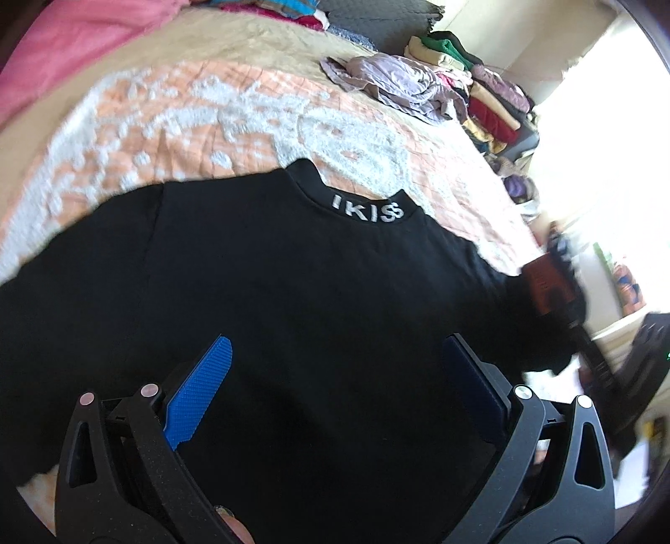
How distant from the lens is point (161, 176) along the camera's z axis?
17.3 centimetres

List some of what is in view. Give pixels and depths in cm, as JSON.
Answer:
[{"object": "patterned bedspread", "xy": [188, 125], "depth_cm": 21.8}]

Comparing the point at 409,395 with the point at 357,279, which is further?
the point at 357,279

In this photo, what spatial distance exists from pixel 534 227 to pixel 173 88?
6.434 feet

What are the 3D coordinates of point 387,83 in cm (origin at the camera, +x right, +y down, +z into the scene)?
(14.0, -48.1, 54.3)

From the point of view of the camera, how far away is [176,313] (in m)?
0.122

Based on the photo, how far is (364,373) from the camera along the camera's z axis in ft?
0.541

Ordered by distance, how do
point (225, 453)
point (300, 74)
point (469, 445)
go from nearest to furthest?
1. point (225, 453)
2. point (469, 445)
3. point (300, 74)

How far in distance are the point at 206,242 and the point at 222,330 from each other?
0.192 feet

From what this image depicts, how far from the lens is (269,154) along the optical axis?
0.246 m

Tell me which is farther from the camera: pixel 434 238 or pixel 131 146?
pixel 434 238

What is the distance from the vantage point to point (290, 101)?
327 mm

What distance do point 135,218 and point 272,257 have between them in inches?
4.00

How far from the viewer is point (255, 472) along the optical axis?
0.343 feet

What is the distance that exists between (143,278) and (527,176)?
1984 mm

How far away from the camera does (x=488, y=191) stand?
1.780 ft

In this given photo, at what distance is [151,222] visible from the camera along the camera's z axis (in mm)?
136

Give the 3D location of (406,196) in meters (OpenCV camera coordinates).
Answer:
(0.084, -0.082, 0.288)
